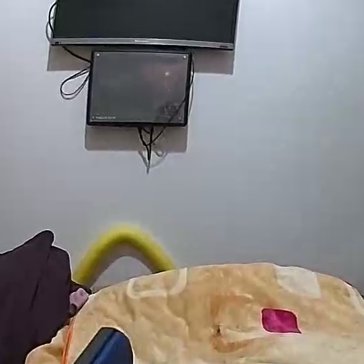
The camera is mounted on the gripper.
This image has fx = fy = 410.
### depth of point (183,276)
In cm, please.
95.8 centimetres

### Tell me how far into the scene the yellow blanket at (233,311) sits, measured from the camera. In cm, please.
86.0 centimetres

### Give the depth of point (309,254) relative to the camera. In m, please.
1.762 metres

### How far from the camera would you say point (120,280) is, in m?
1.682 metres

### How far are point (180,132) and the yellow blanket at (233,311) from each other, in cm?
92.0 centimetres

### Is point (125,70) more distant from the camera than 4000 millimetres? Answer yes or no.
No

